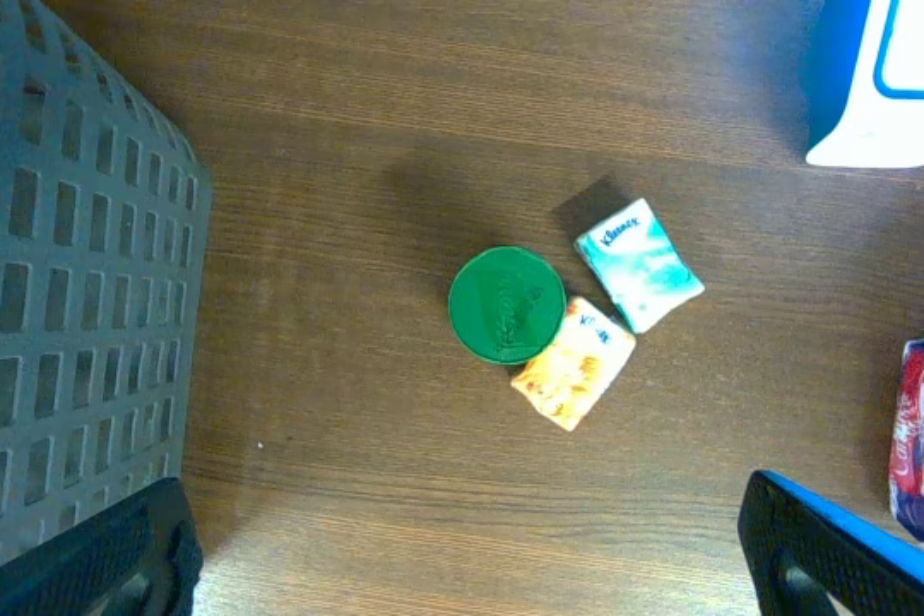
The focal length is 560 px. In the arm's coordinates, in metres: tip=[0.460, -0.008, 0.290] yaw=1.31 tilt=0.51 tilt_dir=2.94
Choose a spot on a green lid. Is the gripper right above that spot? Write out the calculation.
Green lid: pixel (509, 302)
Spot straight below the gripper: (482, 378)
Offset right in the image ≈ 0.015 m
Offset up in the image ≈ 0.049 m
Image right, in the arm's axes = (cos(yaw), sin(yaw)) = (cos(1.31), sin(1.31)) = (0.258, 0.966)
Image up, in the arm's axes = (-sin(yaw), cos(yaw)) = (-0.966, 0.258)
Move = offset right · image right + offset up · image up = 0.015 · (0.258, 0.966) + 0.049 · (-0.966, 0.258) = (-0.043, 0.027) m
New position = tip + move = (0.460, -0.008) + (-0.043, 0.027) = (0.417, 0.019) m
Length of the move = √((-0.043)² + 0.027²) = 0.051 m
Lined up (within 0.02 m)? 0.051 ≥ 0.02, so no
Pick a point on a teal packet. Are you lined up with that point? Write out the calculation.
Teal packet: pixel (627, 248)
Spot straight below the gripper: (482, 378)
Offset right in the image ≈ 0.093 m
Offset up in the image ≈ 0.087 m
Image right, in the arm's axes = (cos(yaw), sin(yaw)) = (cos(1.31), sin(1.31)) = (0.258, 0.966)
Image up, in the arm's axes = (-sin(yaw), cos(yaw)) = (-0.966, 0.258)
Move = offset right · image right + offset up · image up = 0.093 · (0.258, 0.966) + 0.087 · (-0.966, 0.258) = (-0.060, 0.112) m
New position = tip + move = (0.460, -0.008) + (-0.060, 0.112) = (0.400, 0.104) m
Length of the move = √((-0.060)² + 0.112²) = 0.127 m
Lined up (within 0.02 m)? 0.127 ≥ 0.02, so no
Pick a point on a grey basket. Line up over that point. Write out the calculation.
Grey basket: pixel (67, 182)
Spot straight below the gripper: (482, 378)
Offset right in the image ≈ -0.182 m
Offset up in the image ≈ 0.094 m
Image right, in the arm's axes = (cos(yaw), sin(yaw)) = (cos(1.31), sin(1.31)) = (0.258, 0.966)
Image up, in the arm's axes = (-sin(yaw), cos(yaw)) = (-0.966, 0.258)
Move = offset right · image right + offset up · image up = -0.182 · (0.258, 0.966) + 0.094 · (-0.966, 0.258) = (-0.138, -0.152) m
New position = tip + move = (0.460, -0.008) + (-0.138, -0.152) = (0.322, -0.160) m
Length of the move = √((-0.138)² + (-0.152)²) = 0.205 m
Already lined up (within 0.02 m)? 0.205 ≥ 0.02, so no
